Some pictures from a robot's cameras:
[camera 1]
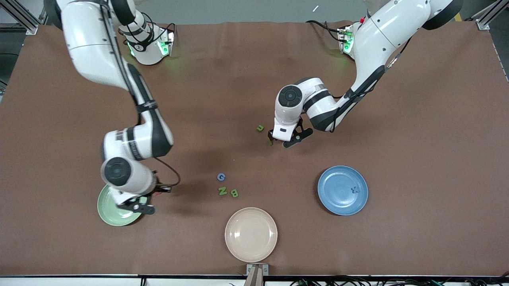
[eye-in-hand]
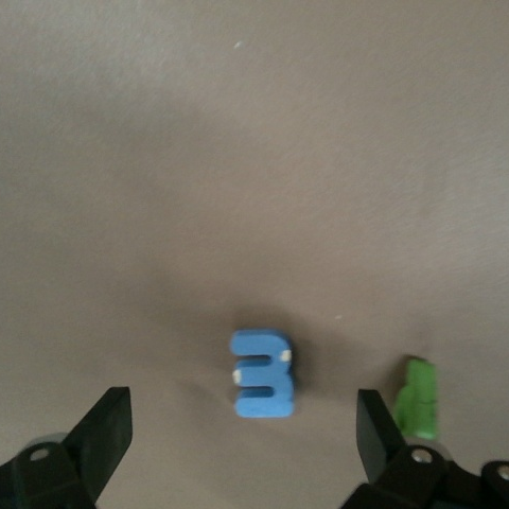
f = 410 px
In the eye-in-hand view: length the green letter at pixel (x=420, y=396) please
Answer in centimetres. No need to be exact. 3
